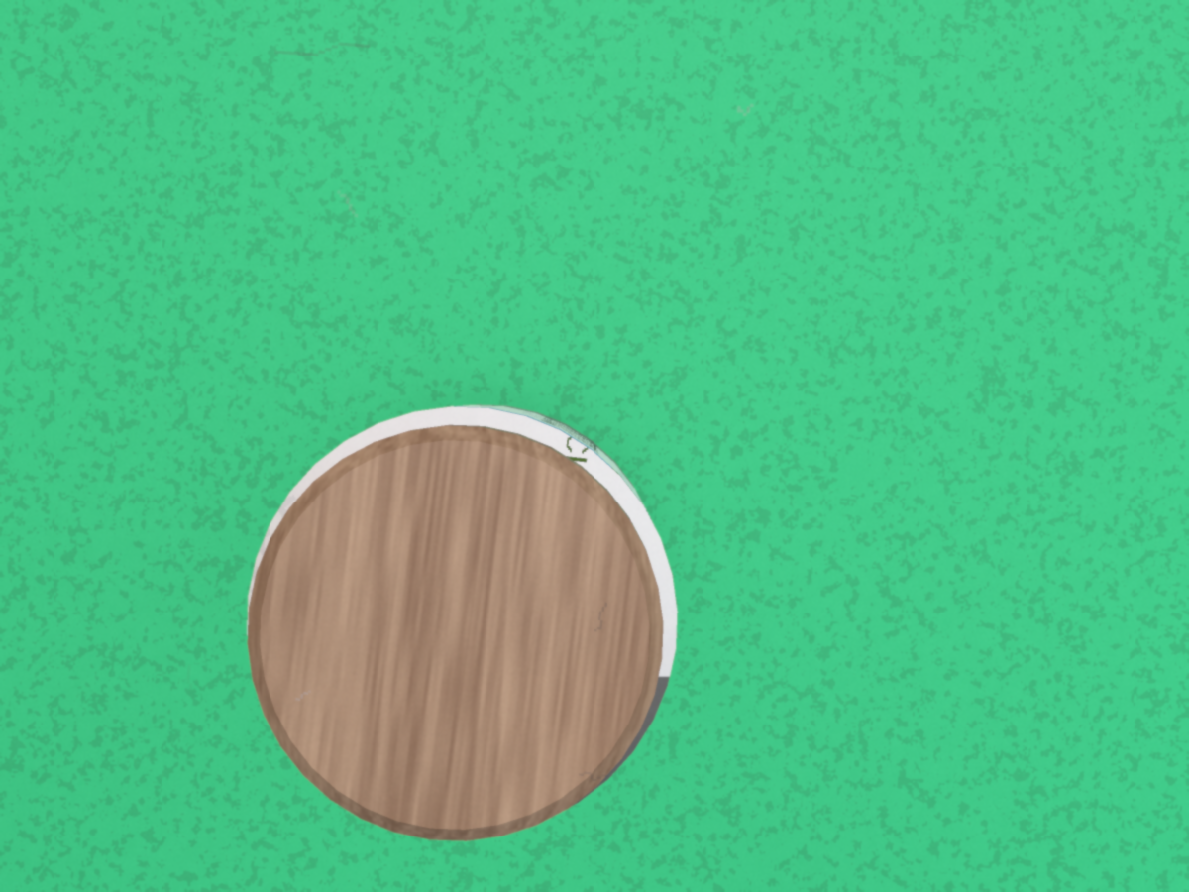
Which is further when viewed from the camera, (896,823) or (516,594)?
(896,823)

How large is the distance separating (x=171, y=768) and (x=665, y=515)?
0.335 ft

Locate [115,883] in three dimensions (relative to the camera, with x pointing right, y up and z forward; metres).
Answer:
(-0.088, -0.081, 0.457)

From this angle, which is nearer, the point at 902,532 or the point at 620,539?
the point at 620,539

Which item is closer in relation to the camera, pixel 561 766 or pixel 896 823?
pixel 561 766

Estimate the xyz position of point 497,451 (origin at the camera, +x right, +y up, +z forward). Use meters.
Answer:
(-0.013, -0.001, 0.343)

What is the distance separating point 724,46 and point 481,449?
13.9cm

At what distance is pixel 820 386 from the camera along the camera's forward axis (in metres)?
0.456

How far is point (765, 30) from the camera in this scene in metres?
0.454

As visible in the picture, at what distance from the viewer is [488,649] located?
1.127 feet

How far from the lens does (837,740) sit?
0.457 meters

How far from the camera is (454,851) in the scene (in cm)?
45.7

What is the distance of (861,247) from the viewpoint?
0.455 metres

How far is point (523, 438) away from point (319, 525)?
0.031 m

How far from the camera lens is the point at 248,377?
455 mm

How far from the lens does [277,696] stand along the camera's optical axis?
343 millimetres

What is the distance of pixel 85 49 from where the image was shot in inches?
17.88

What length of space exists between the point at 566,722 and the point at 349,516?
41mm

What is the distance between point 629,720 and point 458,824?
0.028 meters

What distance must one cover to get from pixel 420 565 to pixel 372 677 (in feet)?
0.055

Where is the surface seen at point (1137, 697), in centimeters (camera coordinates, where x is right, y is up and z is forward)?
(10.0, -4.6, 45.7)
